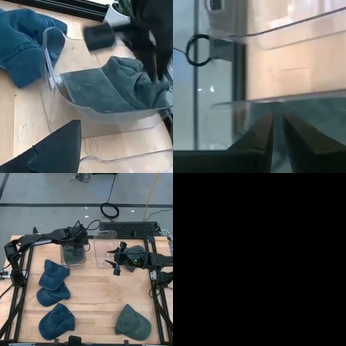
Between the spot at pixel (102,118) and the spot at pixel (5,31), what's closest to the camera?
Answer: the spot at pixel (102,118)
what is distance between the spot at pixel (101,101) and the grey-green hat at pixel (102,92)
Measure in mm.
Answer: 17 mm
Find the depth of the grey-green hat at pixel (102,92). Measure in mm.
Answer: 358 mm
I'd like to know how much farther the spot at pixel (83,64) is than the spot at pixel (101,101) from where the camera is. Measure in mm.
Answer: 164 mm
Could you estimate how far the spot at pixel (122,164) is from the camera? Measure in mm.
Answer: 369 mm
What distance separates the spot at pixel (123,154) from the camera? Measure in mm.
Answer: 384 mm
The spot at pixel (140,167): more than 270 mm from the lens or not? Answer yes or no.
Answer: yes
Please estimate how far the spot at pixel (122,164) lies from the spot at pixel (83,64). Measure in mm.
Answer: 241 mm
